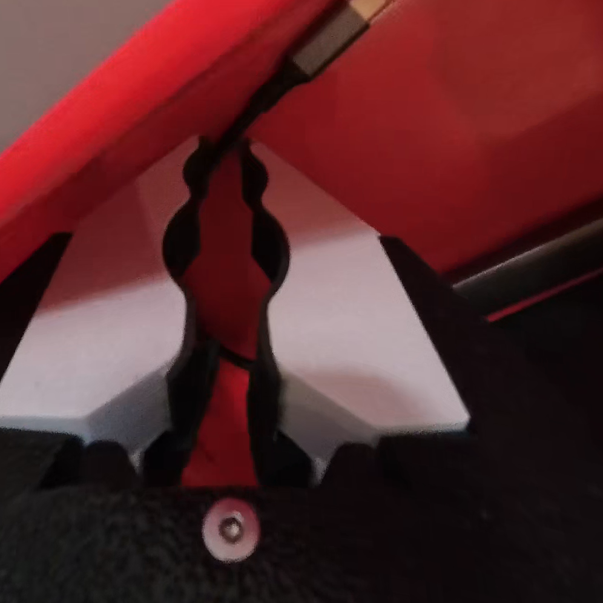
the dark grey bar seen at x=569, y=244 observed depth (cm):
17.1
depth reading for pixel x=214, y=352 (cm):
19.4
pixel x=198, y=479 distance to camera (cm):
17.7
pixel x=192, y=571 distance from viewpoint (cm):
5.3
